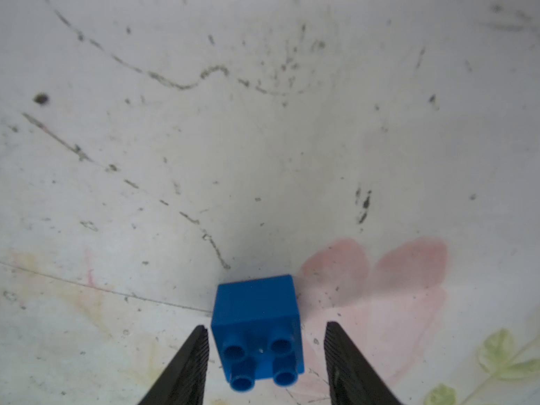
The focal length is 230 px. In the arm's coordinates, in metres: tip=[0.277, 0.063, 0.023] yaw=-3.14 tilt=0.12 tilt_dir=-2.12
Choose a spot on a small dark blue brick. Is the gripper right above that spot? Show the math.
Small dark blue brick: pixel (257, 335)
Spot straight below the gripper: (266, 337)
Gap right in the picture ~ -0.004 m
Gap up in the picture ~ 0.008 m
Picture right, in the arm's axes = (cos(yaw), sin(yaw)) = (cos(-3.14), sin(-3.14)) = (-1.000, -0.002)
Picture up, in the arm's axes = (-sin(yaw), cos(yaw)) = (0.002, -1.000)
Move = gap right * picture right + gap up * picture up = -0.004 * (-1.000, -0.002) + 0.008 * (0.002, -1.000) = (0.004, -0.008) m
New position = tip + move = (0.277, 0.063) + (0.004, -0.008) = (0.281, 0.055) m
Length of the move = sqrt(0.004**2 + (-0.008)**2) = 0.009 m
Lined up (within 0.02 m)? 0.009 < 0.02, so yes
